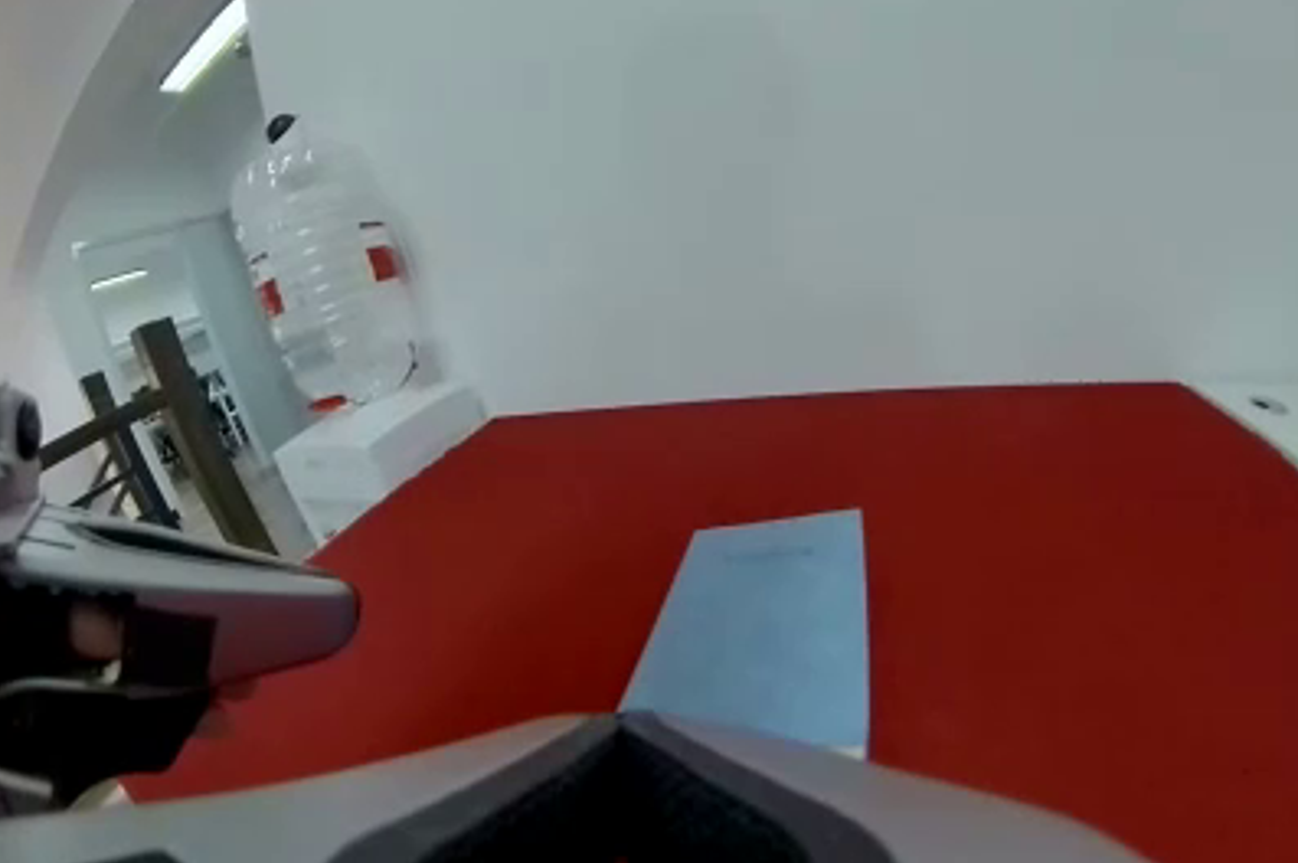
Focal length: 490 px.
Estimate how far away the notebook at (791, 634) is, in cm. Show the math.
Physical size ≈ 15.0 cm
Endpoints: (652, 634), (868, 634)
Apparent size = 868 - 652 = 216 px
Distance from the camera = focal length × physical size / apparent size = 490 × 15.0 / 216 = 34.0 cm
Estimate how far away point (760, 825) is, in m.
0.064
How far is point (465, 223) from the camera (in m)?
0.792
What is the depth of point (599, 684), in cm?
32.8
